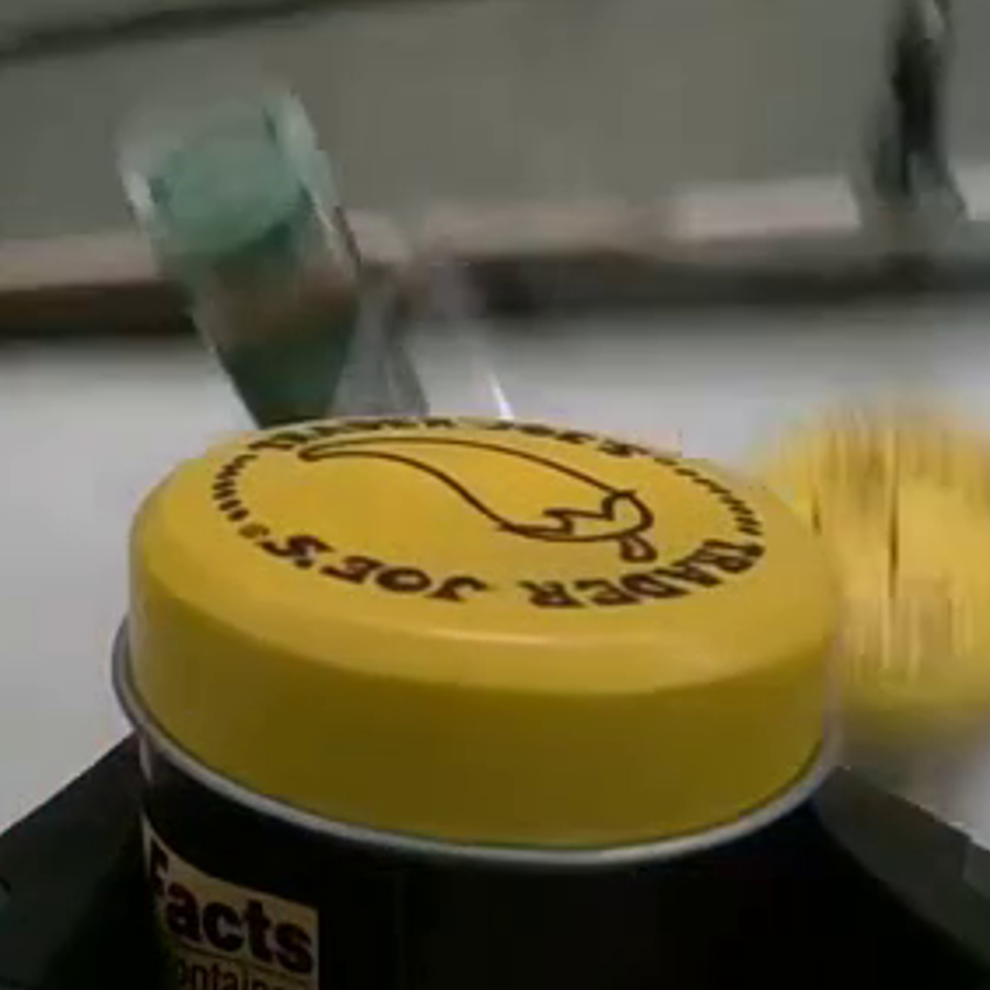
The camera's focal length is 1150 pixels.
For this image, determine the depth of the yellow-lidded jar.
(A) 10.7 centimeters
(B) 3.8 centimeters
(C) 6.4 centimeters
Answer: (C)
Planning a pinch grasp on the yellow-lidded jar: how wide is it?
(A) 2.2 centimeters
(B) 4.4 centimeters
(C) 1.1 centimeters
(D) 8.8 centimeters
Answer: (B)
